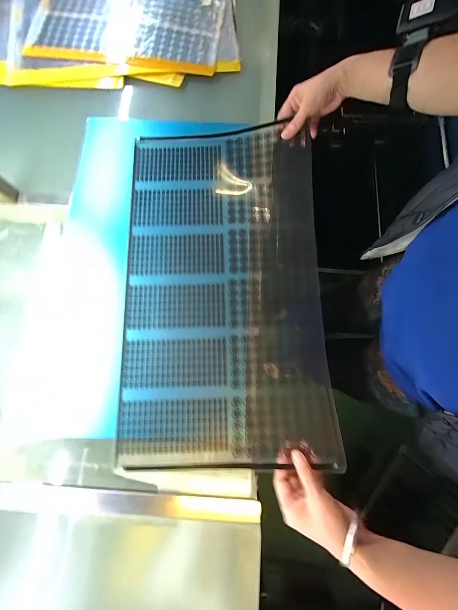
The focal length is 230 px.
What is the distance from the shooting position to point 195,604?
39.8 cm

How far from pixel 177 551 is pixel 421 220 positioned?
2.137ft

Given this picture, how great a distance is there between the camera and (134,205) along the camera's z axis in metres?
0.456

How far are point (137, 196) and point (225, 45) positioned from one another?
18.34 inches

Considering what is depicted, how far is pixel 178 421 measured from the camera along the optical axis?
37.5cm

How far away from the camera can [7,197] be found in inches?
17.46

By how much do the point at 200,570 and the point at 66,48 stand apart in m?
1.149

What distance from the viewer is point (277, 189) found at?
1.512ft

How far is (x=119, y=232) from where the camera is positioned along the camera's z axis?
637 mm

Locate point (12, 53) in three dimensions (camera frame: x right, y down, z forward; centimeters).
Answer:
(-50.7, -58.8, 53.8)

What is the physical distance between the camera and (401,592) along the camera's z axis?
23.7cm

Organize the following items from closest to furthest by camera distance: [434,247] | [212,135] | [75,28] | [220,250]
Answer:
1. [434,247]
2. [220,250]
3. [212,135]
4. [75,28]

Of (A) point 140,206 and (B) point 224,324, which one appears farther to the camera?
(A) point 140,206

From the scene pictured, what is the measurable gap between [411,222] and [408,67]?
26.7cm

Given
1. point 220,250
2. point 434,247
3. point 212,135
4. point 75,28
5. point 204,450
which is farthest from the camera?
point 75,28

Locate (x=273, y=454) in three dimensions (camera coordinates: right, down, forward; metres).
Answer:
(0.070, 0.234, 0.360)

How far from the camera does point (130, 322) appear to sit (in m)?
0.404

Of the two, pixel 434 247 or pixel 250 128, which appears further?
pixel 250 128

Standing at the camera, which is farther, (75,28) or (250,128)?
(75,28)

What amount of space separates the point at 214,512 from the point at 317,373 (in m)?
0.269

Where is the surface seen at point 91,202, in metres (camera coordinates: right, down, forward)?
(-0.352, -0.263, 0.590)

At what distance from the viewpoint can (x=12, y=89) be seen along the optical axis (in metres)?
0.545

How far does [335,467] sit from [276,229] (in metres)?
0.407
